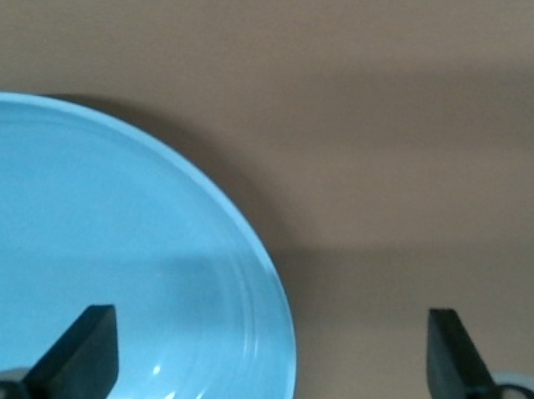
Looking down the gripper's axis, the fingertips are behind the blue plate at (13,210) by 5 cm.
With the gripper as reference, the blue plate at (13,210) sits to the left.
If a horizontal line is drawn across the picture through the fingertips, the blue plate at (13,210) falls above it.
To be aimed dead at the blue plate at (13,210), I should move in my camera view up.
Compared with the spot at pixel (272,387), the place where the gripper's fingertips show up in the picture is higher.
